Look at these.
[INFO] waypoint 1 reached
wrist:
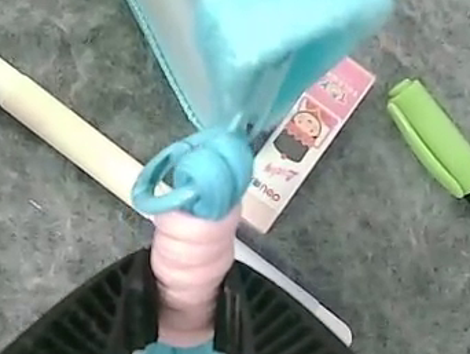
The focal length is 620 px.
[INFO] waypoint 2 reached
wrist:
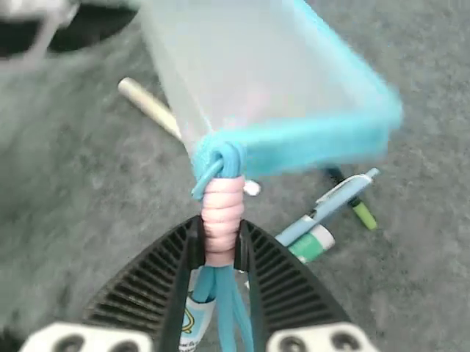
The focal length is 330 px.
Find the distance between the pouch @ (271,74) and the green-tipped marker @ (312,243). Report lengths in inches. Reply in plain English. The actual distance between the pouch @ (271,74) and the green-tipped marker @ (312,243) is close to 5.7 inches.
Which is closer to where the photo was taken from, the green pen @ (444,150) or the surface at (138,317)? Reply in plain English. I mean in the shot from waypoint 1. Comparing how far the green pen @ (444,150) and the surface at (138,317) are from the camera, the nearer is the surface at (138,317).
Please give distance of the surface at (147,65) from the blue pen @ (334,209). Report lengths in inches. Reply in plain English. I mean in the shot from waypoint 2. Straight-line distance, the surface at (147,65) to the blue pen @ (334,209): 7.9 inches.
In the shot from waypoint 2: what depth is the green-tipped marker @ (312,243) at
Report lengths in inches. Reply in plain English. The range from the camera to the green-tipped marker @ (312,243) is 10.9 inches.
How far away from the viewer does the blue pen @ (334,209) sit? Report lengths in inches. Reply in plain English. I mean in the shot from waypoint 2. From the lens, the blue pen @ (334,209) is about 11.1 inches away.
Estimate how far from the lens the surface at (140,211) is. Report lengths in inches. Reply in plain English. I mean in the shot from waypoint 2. In camera coordinates, the surface at (140,211) has a depth of 10.7 inches.
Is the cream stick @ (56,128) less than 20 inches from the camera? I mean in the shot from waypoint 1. Yes
